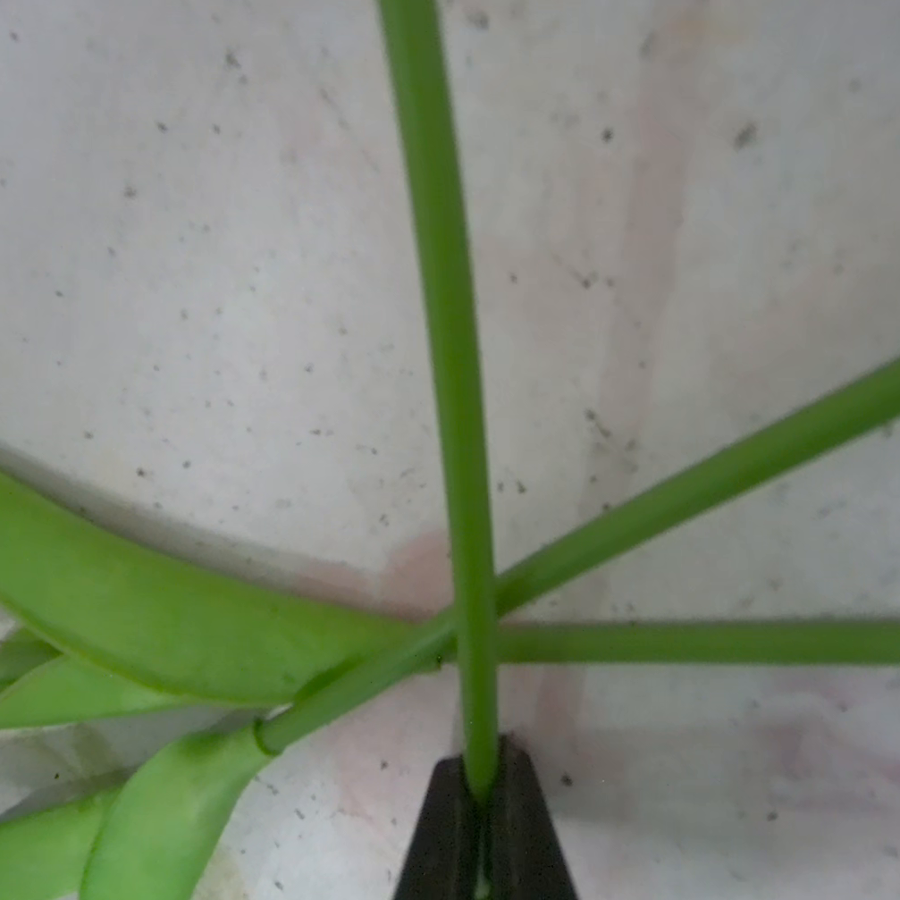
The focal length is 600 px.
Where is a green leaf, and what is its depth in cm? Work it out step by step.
Location: (168, 820)
Edges: (103, 828), (200, 874)
Size in pixels = sqrt((200 - 103)^2 + (874 - 828)^2) = 107 px
True size ≈ 1.8 cm
Depth = focal length * true size / size in pixels = 600 * 1.8 / 107 = 10.1 cm
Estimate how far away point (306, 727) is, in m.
0.093
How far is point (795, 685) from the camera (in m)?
0.078
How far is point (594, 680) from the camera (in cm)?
8.7
